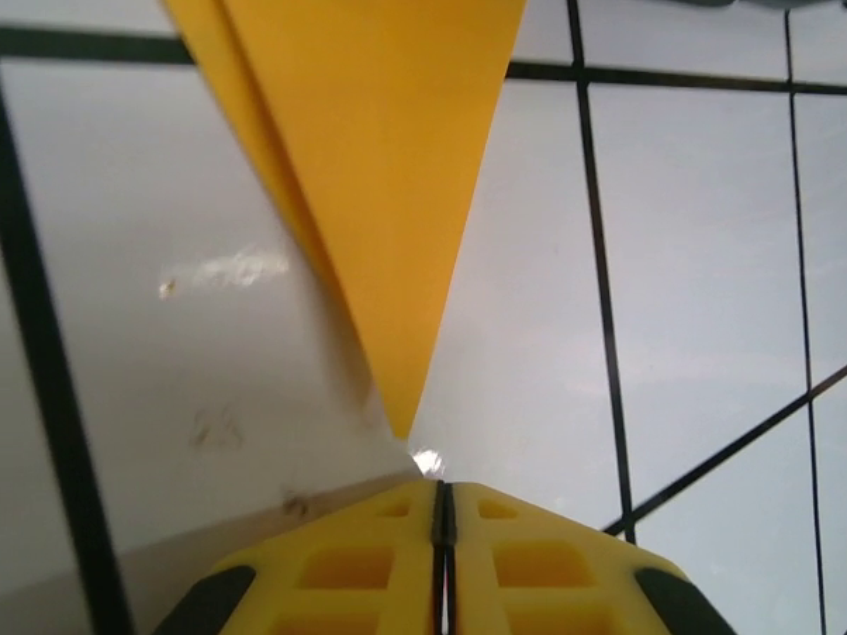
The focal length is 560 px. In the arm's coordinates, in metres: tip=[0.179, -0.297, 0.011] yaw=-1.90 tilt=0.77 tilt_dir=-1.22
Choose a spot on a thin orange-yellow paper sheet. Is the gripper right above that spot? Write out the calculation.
Thin orange-yellow paper sheet: at (376, 68)
Going straight down, the gripper lands at: (433, 501)
Offset right in the picture: about -0.013 m
Offset up in the picture: about 0.071 m
Picture right, in the arm's axes = (cos(yaw), sin(yaw)) = (cos(-1.90), sin(-1.90)) = (-0.323, -0.946)
Picture up, in the arm's axes = (-sin(yaw), cos(yaw)) = (0.946, -0.323)
Move = offset right * picture right + offset up * picture up = -0.013 * (-0.323, -0.946) + 0.071 * (0.946, -0.323) = (0.071, -0.011) m
New position = tip + move = (0.179, -0.297) + (0.071, -0.011) = (0.250, -0.308) m
Distance to move = sqrt(0.071^2 + (-0.011)^2) = 0.072 m
Lined up (within 0.02 m)? 0.072 >= 0.02, so no
